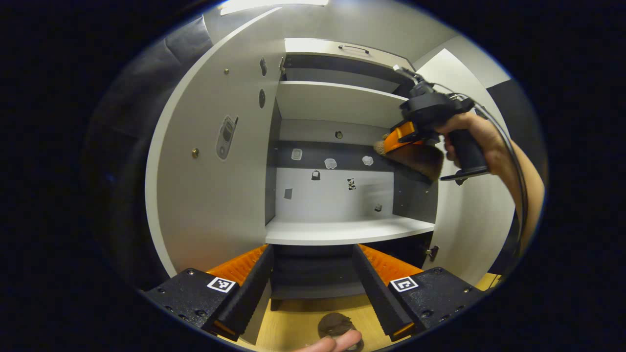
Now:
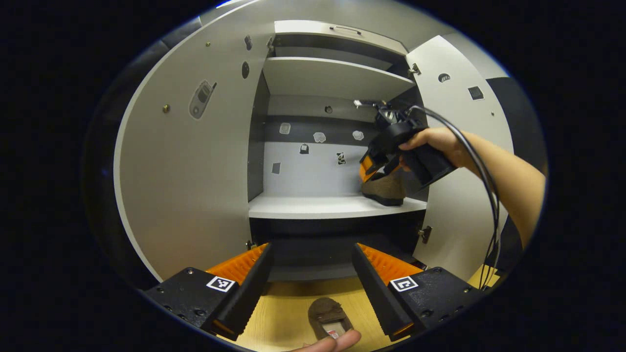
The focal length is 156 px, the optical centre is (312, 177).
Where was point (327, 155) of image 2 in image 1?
[338, 181]
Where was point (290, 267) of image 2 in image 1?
[302, 288]
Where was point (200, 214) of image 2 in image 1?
[227, 247]
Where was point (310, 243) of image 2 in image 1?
[320, 265]
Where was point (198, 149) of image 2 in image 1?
[225, 188]
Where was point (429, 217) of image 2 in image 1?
[436, 237]
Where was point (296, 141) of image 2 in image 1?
[307, 167]
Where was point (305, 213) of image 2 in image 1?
[320, 240]
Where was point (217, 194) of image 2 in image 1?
[241, 226]
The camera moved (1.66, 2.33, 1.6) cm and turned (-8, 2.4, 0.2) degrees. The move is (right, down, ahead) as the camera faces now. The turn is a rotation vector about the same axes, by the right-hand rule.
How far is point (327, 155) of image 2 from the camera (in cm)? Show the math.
In image 1: (338, 181)
Lens distortion: small
With the camera's turn undone = (338, 181) rotated by (8, -2.4, -0.2) degrees = (331, 159)
Parallax in x = 331 − 327 = 4 px, too small to triangulate
Depth ≈ 57.1 cm
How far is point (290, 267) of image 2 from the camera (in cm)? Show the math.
In image 1: (302, 288)
Lens distortion: too large to triangulate
Depth ≈ 34.6 cm
